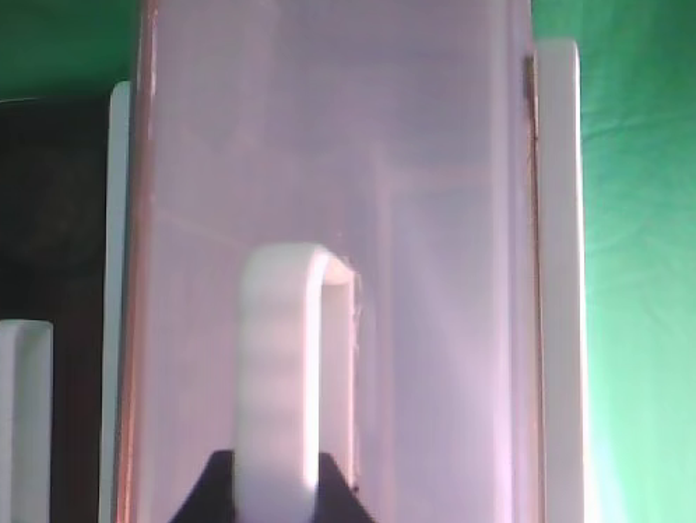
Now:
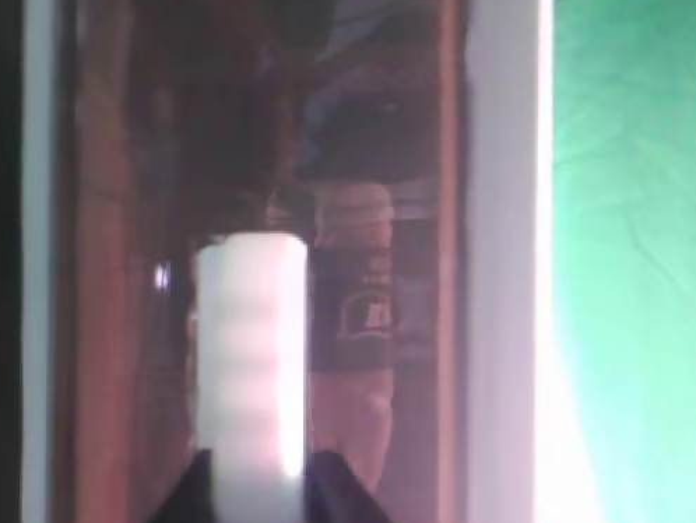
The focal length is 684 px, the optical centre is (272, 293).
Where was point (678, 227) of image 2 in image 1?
[675, 292]
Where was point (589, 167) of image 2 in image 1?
[613, 251]
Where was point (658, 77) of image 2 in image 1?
[659, 193]
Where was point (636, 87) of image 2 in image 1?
[644, 199]
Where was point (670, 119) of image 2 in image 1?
[667, 221]
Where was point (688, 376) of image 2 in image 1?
[685, 394]
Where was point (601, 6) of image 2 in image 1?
[618, 147]
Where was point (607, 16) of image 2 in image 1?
[622, 153]
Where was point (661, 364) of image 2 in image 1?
[667, 385]
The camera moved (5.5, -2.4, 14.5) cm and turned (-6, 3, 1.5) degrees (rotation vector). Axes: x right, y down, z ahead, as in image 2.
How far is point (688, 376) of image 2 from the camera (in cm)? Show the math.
In image 1: (685, 394)
Lens distortion: small
Corrected for the turn = (685, 394) rotated by (6, -3, -1.5) degrees = (636, 310)
Parallax in y = 310 - 376 = -66 px
Pixels from centre = 310 - 293 = 17 px
Depth = (focal length · move down - pixels from centre · move ahead) / parallax = (684 · (-2.4) - 17 · 14.5) / (-66) = (-1641.6 - 246.5) / (-66) = -1888.1 / (-66) = 28.6 cm
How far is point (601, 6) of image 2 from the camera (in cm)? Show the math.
In image 1: (618, 147)
Lens distortion: small
Corrected for the turn = (618, 147) rotated by (6, -3, -1.5) degrees = (578, 66)
Parallax in y = 66 - 6 = 60 px
Pixels from centre = 66 - 293 = -227 px
Depth = (focal length · move down - pixels from centre · move ahead) / parallax = (684 · (-2.4) - (-227) · 14.5) / 60 = (-1641.6 - (-3291.5)) / 60 = 1649.9 / 60 = 27.5 cm
